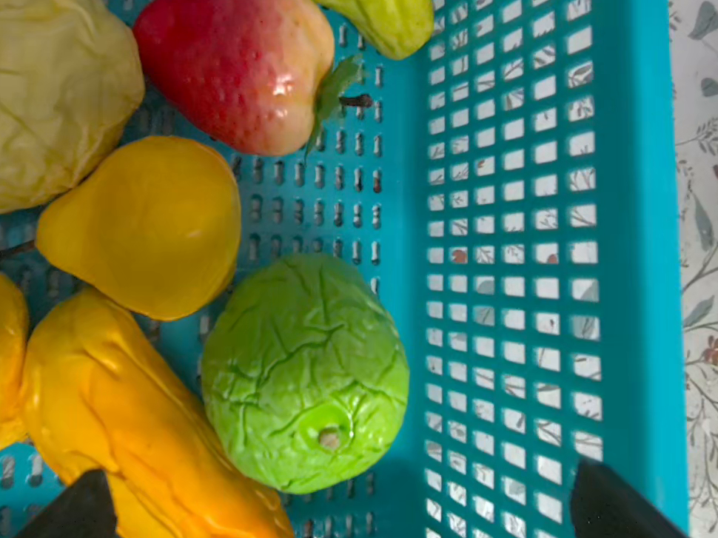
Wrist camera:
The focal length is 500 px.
Planning a pinch grasp on the round green toy cabbage at pixel (301, 362): how wide is it? A rough figure will do. Tell me briefly.
=> Something like 62 mm.
In terms of depth, which comes first from the camera: the teal basket or the round green toy cabbage at pixel (301, 362)? Answer in a sentence.
=> I'd say the round green toy cabbage.
